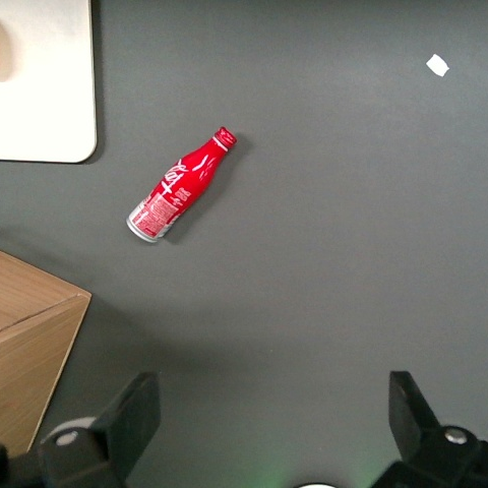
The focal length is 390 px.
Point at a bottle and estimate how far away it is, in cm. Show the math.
Position in the image: (184, 182)
Edges: (135, 234), (230, 133)
Size in pixels = √((230 - 135)² + (234 - 133)²) = 139 px
Actual size ≈ 18.4 cm
Distance from the camera = focal length · actual size / size in pixels = 390 · 18.4 / 139 = 51.6 cm
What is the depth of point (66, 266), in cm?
58.6
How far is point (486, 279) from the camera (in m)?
0.58
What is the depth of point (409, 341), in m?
0.59
